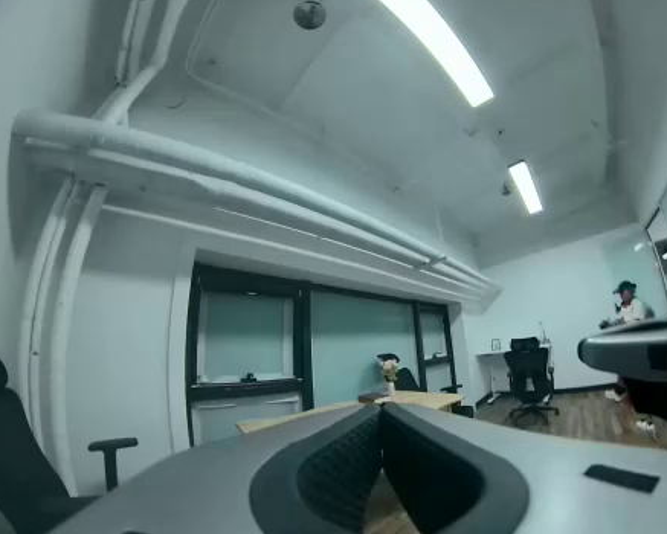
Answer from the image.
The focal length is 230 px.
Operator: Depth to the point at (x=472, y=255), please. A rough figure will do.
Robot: 3.8 meters
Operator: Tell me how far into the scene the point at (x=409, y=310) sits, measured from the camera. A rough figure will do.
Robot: 2.9 meters
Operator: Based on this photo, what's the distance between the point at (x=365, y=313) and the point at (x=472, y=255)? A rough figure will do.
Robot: 2.8 meters
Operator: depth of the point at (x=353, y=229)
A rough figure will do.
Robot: 1.7 meters
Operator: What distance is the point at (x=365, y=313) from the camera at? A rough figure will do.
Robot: 2.5 meters
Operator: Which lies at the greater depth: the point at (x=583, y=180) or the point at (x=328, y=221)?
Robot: the point at (x=583, y=180)
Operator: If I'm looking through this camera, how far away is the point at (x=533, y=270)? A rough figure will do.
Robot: 3.1 meters
